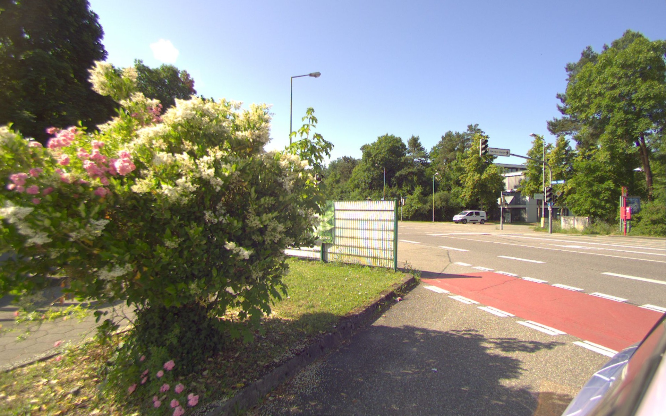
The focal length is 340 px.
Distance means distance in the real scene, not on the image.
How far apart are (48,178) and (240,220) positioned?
3.68 feet

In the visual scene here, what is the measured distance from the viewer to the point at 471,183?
1951 inches

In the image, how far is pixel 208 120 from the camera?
2.64 m

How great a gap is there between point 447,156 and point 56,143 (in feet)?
237

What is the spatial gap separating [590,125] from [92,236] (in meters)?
43.6

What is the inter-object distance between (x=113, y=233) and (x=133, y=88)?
1.26m

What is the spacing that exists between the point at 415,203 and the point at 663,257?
46.5 meters

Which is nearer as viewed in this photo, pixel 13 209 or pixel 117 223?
pixel 13 209

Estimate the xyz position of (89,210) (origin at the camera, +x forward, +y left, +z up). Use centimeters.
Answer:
(203, 141, -4)

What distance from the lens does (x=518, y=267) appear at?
8057 mm

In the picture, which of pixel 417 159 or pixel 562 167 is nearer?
pixel 562 167

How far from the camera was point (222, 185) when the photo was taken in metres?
2.82

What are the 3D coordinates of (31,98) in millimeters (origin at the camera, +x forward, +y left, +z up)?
(11984, 10334, 3518)

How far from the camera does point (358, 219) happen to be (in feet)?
26.0

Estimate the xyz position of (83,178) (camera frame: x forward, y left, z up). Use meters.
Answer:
(1.95, 1.39, 0.14)

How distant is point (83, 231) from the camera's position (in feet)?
6.82

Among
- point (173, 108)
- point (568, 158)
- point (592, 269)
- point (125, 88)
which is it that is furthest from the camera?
point (568, 158)

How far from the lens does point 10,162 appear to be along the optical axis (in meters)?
1.74

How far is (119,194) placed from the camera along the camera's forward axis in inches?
85.2

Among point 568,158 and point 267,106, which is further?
point 568,158

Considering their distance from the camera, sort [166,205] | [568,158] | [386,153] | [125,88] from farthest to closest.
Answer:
[386,153], [568,158], [125,88], [166,205]

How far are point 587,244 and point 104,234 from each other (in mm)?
15071

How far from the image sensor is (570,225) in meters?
29.2
